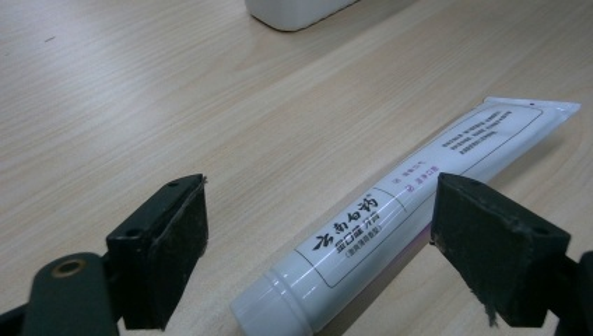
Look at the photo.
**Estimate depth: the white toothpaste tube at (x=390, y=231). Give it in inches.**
4.8

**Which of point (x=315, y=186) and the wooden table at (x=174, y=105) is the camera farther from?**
wooden table at (x=174, y=105)

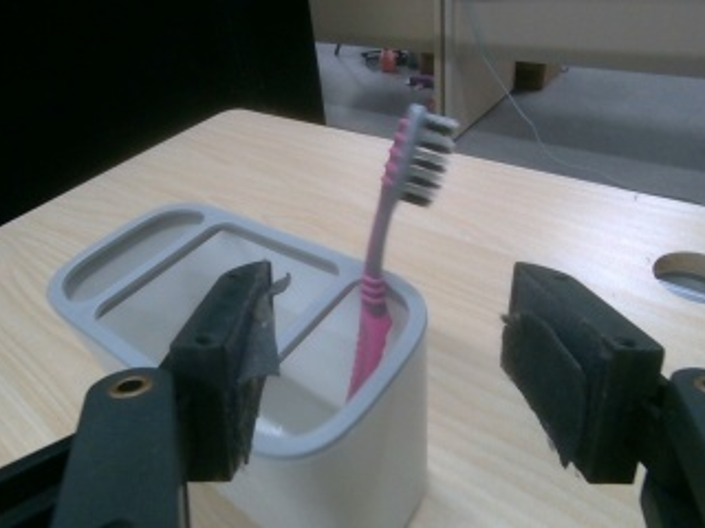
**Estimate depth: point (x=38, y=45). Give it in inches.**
27.8

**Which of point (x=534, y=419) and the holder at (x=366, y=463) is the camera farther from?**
point (x=534, y=419)

